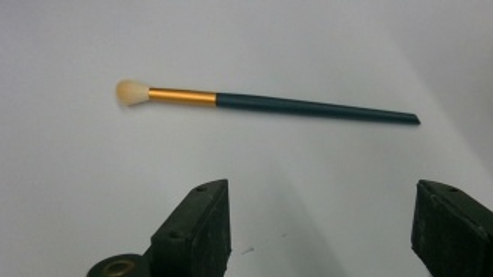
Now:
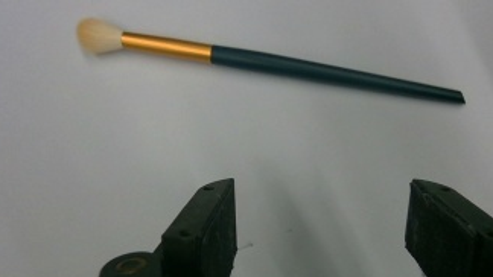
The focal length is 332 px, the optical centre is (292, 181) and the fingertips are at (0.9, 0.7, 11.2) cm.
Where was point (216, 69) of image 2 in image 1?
[219, 111]
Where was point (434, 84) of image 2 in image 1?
[392, 110]
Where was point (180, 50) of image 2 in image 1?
[192, 98]
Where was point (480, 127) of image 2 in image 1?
[435, 141]
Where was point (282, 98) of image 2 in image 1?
[272, 129]
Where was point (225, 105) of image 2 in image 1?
[228, 137]
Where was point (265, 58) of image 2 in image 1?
[258, 99]
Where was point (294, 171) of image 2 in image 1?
[285, 184]
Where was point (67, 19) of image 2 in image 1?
[109, 80]
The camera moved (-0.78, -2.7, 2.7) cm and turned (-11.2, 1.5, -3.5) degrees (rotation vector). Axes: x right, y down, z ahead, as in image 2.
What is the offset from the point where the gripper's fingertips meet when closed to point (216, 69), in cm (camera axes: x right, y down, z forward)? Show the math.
In image 1: (219, 111)
Lens distortion: small
Without the rotation = (219, 111) rotated by (11.2, -1.5, 3.5) degrees = (212, 34)
Shift in y = 34 - 69 = -35 px
Pixels from centre = 34 - 181 = -147 px
Depth = (focal length * move down - pixels from centre * move ahead) / shift = (332 * (-2.7) - (-147) * 2.7) / (-35) = (-896.4 - (-396.9)) / (-35) = -499.5 / (-35) = 14.3 cm
Right of the camera = (x - centre x) * depth / focal length = (216 - 292) * 14.3 / 332 = -3.3 cm
Down from the camera = (y - centre y) * depth / focal length = (69 - 181) * 14.3 / 332 = -4.8 cm
From the fingertips = (right, down, depth) - fingertips = (-3.3, -4.8, 14.3) - (0.9, 0.7, 11.2) = (-4.2, -5.5, 3.1) cm
Is that point where the fingertips would close? no
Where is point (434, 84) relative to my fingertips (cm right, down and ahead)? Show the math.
In image 1: (392, 110)
Lens distortion: small
Without the rotation = (392, 110) rotated by (11.2, -1.5, 3.5) degrees = (395, 46)
Shift in x = 395 - 434 = -39 px
Pixels from centre = 395 - 292 = 103 px
Depth = (focal length * move right - pixels from centre * move ahead) / shift = (332 * (-0.78) - 103 * 2.7) / (-39) = (-258.96 - 278.1) / (-39) = -537.06 / (-39) = 13.8 cm
Right of the camera = (x - centre x) * depth / focal length = (434 - 292) * 13.8 / 332 = 5.9 cm
Down from the camera = (y - centre y) * depth / focal length = (84 - 181) * 13.8 / 332 = -4.0 cm
From the fingertips = (right, down, depth) - fingertips = (5.9, -4.0, 13.8) - (0.9, 0.7, 11.2) = (5.0, -4.7, 2.6) cm
Is that point where the fingertips would close? no
